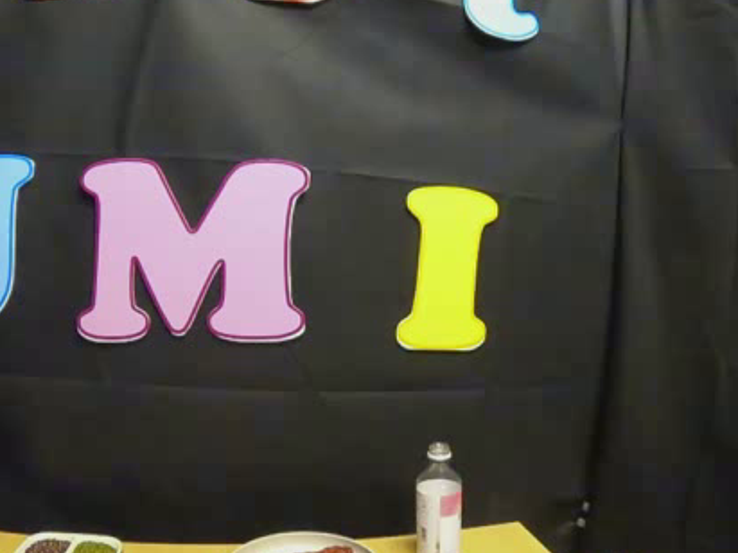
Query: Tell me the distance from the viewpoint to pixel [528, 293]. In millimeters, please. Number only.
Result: 1035
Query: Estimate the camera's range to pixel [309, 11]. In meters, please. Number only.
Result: 0.942
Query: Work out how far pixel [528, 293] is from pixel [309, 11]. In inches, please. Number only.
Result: 28.2
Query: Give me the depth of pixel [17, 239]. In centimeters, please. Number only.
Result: 78.5
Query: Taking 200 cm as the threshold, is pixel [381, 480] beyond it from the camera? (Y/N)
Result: N
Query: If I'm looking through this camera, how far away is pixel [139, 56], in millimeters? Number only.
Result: 835
